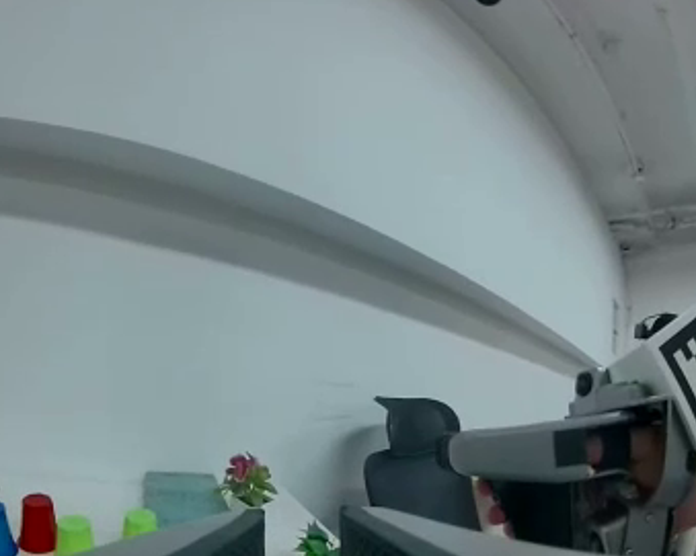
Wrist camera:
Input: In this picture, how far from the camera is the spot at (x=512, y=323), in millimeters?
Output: 1551mm
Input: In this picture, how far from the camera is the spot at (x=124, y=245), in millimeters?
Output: 610mm
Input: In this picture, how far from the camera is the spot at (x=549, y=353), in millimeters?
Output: 1905mm
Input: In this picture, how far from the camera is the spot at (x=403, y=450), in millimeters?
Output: 677mm
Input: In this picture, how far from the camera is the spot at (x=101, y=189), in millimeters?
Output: 597mm
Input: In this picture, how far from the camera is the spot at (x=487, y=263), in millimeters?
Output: 1178mm
